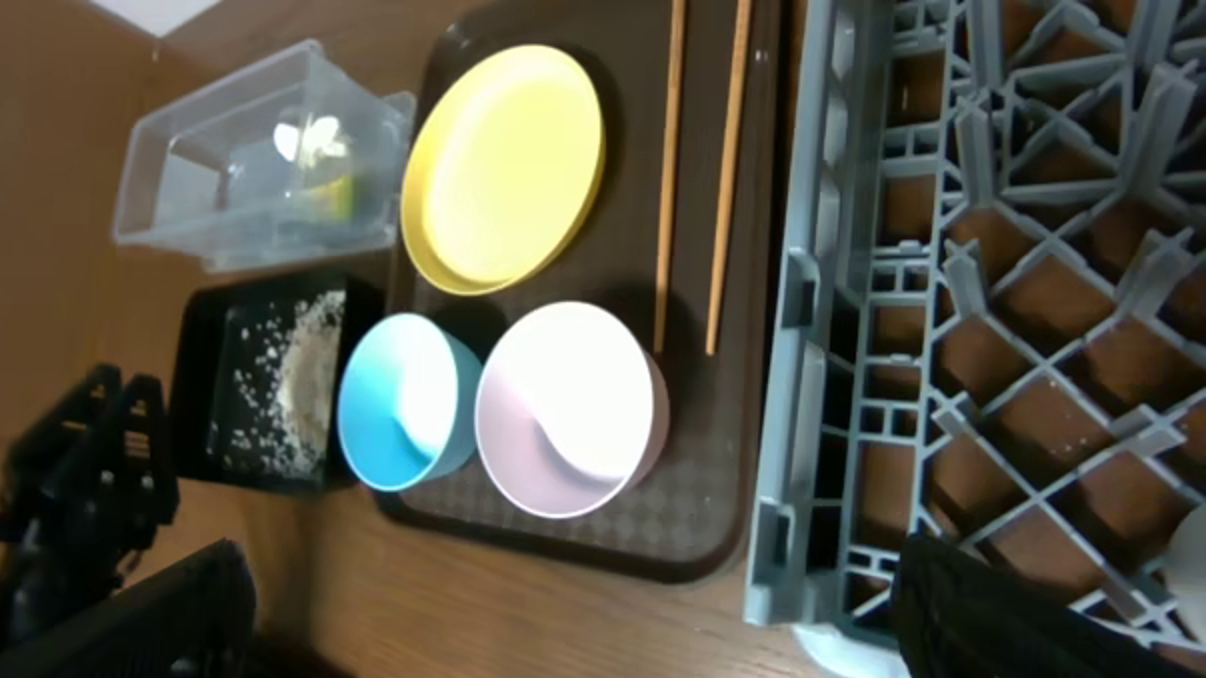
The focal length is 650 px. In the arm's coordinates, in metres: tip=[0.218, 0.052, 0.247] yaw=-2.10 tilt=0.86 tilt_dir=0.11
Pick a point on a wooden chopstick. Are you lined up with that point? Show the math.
Wooden chopstick: pixel (729, 177)
Going straight down, the gripper lands at: (877, 535)
Offset right in the picture ≈ -0.059 m
Offset up in the picture ≈ 0.195 m
Picture right, in the arm's axes = (cos(yaw), sin(yaw)) = (cos(-2.10), sin(-2.10)) = (-0.505, -0.863)
Picture up, in the arm's axes = (-sin(yaw), cos(yaw)) = (0.863, -0.505)
Move = offset right × picture right + offset up × picture up = -0.059 × (-0.505, -0.863) + 0.195 × (0.863, -0.505) = (0.198, -0.048) m
New position = tip + move = (0.218, 0.052) + (0.198, -0.048) = (0.416, 0.004) m
Length of the move = √(0.198² + (-0.048)²) = 0.204 m
Lined up (within 0.02 m)? 0.204 ≥ 0.02, so no
